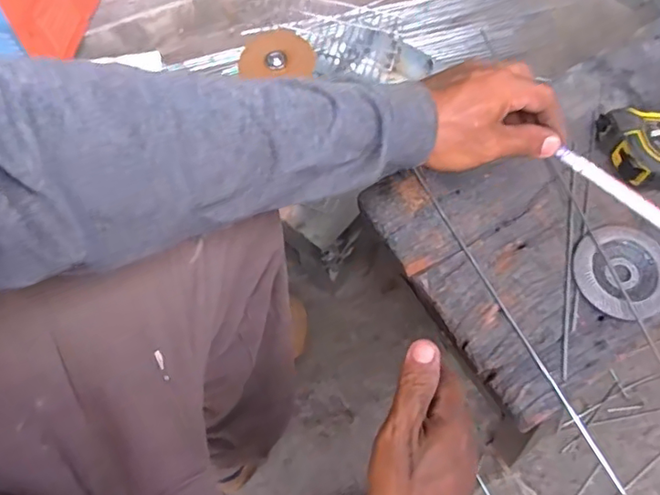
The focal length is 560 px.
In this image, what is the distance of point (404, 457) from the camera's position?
33.6 centimetres

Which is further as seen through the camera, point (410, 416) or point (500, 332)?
point (500, 332)

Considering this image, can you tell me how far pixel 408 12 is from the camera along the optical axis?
3.721 ft

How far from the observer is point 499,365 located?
17.29 inches

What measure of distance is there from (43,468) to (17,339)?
0.094m

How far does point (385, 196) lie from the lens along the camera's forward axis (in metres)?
0.505

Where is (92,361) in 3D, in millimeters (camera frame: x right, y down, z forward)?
(-164, 79, 399)

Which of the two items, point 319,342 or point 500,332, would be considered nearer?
point 500,332

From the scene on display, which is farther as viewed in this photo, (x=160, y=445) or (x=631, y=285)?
(x=631, y=285)

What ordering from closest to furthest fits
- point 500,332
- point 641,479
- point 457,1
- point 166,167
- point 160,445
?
point 166,167, point 160,445, point 500,332, point 641,479, point 457,1

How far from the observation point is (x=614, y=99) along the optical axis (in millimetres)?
534

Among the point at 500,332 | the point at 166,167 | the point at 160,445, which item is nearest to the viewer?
the point at 166,167

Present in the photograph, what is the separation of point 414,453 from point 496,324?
15.7cm

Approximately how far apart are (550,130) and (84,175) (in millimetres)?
311

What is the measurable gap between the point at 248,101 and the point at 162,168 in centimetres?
6.0

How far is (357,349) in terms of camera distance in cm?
87.4

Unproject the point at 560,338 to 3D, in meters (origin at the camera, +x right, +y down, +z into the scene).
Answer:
(0.188, 0.074, 0.443)

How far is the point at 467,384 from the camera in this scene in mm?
818

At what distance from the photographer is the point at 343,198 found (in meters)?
0.810

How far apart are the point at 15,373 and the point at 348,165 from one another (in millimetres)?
268

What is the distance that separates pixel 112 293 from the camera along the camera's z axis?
41.8cm

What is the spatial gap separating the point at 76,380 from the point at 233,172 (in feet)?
0.631

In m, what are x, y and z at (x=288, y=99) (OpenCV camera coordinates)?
(-0.024, -0.087, 0.329)
